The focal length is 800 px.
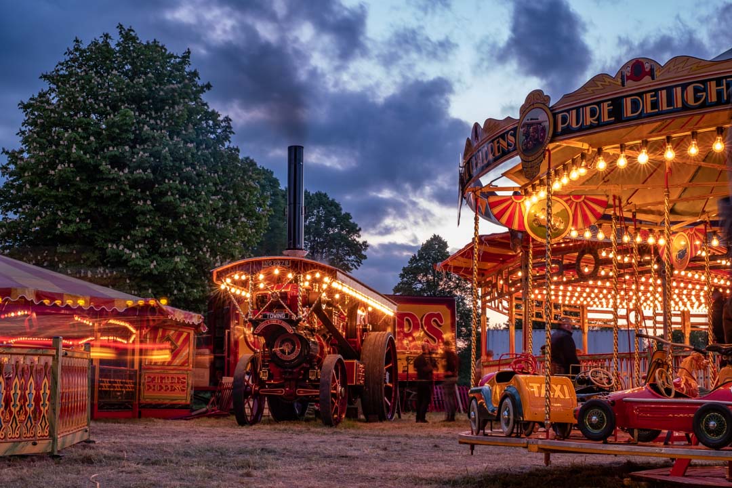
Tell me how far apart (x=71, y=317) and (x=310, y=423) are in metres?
5.30

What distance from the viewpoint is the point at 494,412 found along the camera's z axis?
302 inches

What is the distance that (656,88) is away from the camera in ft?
21.8

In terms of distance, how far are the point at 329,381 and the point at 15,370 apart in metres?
5.75

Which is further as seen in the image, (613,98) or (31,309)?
(31,309)

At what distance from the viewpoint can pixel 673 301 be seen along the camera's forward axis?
830 inches

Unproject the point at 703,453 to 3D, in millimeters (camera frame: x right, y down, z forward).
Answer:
(2388, 1478, 5672)

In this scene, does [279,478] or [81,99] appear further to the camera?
[81,99]

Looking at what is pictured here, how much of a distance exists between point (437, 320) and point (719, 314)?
1303 cm

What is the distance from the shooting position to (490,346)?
30.3 meters

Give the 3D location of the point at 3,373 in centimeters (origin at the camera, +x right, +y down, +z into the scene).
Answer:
(-349, 125, 773)

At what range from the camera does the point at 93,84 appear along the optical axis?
2044 cm

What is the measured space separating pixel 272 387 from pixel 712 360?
7.21m

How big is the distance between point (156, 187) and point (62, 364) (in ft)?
38.0

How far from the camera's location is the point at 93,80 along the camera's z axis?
20.5 meters

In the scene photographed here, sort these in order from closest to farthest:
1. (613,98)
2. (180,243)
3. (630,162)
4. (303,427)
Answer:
(613,98) → (630,162) → (303,427) → (180,243)

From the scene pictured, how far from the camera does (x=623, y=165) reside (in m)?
8.08

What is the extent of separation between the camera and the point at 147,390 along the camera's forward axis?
1645 centimetres

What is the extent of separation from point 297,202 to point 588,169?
11.2 metres

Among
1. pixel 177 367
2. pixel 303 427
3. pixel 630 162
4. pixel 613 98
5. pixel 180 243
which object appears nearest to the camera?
pixel 613 98

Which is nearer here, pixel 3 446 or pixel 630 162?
pixel 3 446

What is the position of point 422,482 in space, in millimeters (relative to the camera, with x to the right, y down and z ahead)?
(492, 2077, 6977)

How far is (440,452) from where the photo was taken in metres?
9.56
